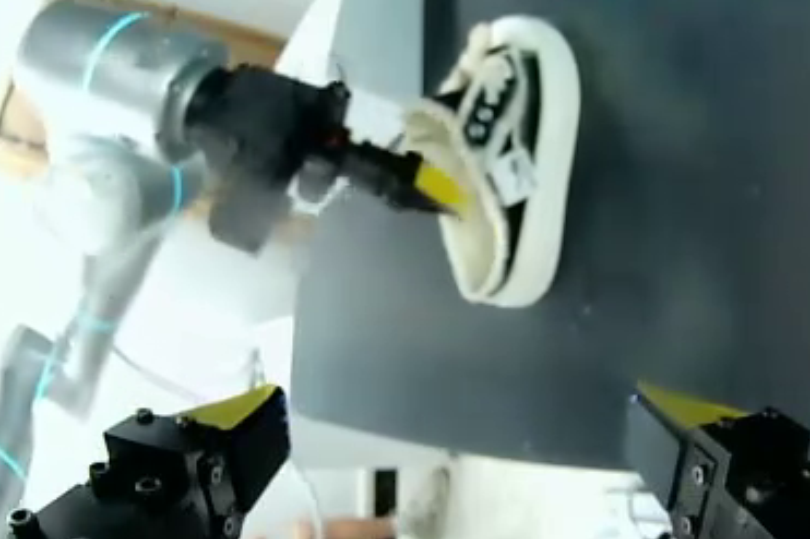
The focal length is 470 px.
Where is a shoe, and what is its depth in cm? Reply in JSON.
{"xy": [498, 127], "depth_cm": 33.3}
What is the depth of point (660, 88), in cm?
30.2
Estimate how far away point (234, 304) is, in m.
1.48
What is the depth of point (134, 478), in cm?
6.1
